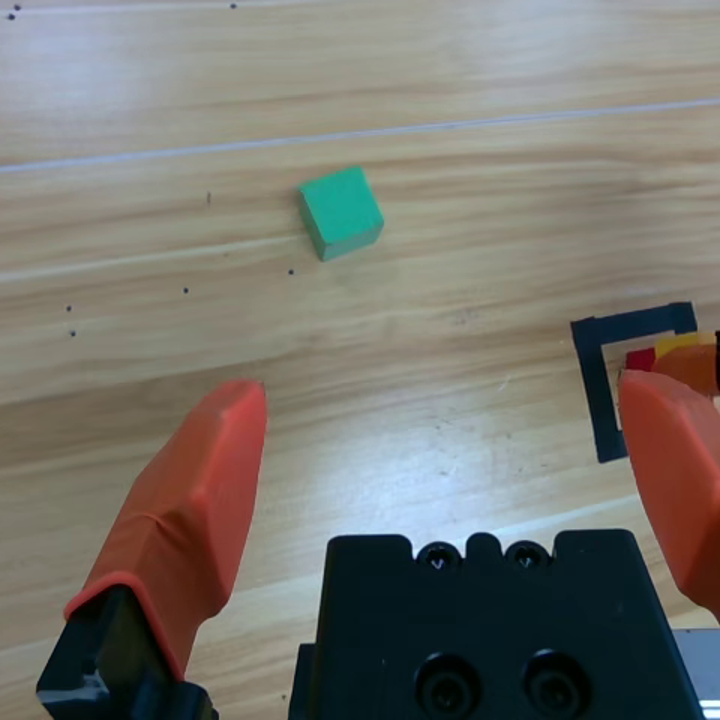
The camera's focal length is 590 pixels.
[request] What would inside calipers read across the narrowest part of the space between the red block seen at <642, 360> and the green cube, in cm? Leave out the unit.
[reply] 20
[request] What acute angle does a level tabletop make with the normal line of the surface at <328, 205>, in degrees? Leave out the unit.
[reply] 89
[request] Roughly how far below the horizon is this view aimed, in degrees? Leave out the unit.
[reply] 81
